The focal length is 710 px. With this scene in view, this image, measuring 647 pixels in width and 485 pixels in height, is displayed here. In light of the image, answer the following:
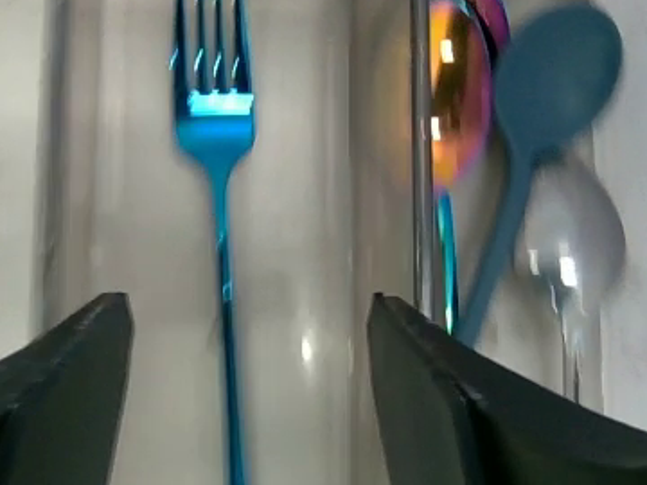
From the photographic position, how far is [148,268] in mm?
201

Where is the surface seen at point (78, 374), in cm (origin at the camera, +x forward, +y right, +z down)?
(10.6, -3.8, 2.0)

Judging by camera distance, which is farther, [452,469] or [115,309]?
[115,309]

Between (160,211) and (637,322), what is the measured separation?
5.83 inches

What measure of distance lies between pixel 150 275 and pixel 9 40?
8.1 centimetres

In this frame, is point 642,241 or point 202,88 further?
point 642,241

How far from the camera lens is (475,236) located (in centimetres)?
21.6

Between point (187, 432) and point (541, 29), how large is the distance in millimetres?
153

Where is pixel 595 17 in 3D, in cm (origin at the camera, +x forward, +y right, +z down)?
(21.0, 7.8, -6.5)

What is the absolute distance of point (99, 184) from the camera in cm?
20.0

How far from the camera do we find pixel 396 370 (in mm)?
123

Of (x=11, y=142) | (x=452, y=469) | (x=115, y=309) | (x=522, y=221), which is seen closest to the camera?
(x=452, y=469)

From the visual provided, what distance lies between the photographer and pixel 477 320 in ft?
0.686

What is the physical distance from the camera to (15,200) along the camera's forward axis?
195mm

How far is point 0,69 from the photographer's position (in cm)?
19.6

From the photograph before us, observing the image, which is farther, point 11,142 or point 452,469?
point 11,142

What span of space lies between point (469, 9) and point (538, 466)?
0.163 meters

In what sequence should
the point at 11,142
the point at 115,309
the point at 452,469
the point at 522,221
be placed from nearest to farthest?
1. the point at 452,469
2. the point at 115,309
3. the point at 11,142
4. the point at 522,221

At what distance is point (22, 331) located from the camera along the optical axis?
7.63 inches

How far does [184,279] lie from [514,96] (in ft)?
0.357

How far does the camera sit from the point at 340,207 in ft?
0.699

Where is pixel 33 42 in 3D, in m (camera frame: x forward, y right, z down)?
(0.198, -0.085, -0.059)

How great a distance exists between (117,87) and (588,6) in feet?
0.454
